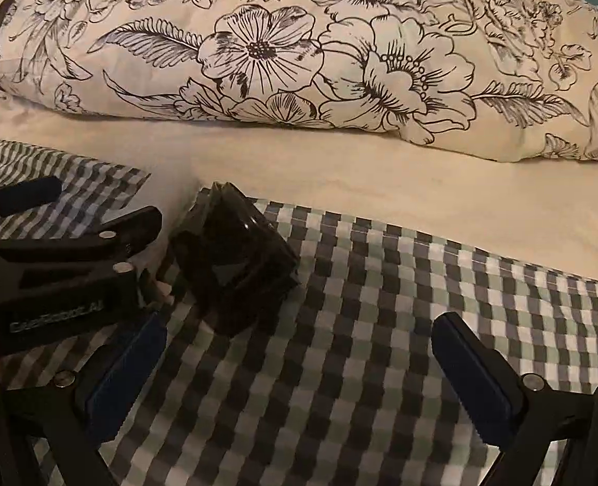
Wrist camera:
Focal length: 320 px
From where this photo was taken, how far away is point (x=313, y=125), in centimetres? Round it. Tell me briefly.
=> The camera sees point (x=313, y=125) at a depth of 26 cm.
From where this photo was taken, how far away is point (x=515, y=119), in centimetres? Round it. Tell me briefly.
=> The camera sees point (x=515, y=119) at a depth of 22 cm.
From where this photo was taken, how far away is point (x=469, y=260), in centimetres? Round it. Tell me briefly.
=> The camera sees point (x=469, y=260) at a depth of 17 cm.
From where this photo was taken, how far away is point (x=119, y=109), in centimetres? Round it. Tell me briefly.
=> The camera sees point (x=119, y=109) at a depth of 27 cm.
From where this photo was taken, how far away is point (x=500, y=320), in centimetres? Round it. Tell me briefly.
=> The camera sees point (x=500, y=320) at a depth of 15 cm.
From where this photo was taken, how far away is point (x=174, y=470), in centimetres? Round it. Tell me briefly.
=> The camera sees point (x=174, y=470) at a depth of 11 cm.
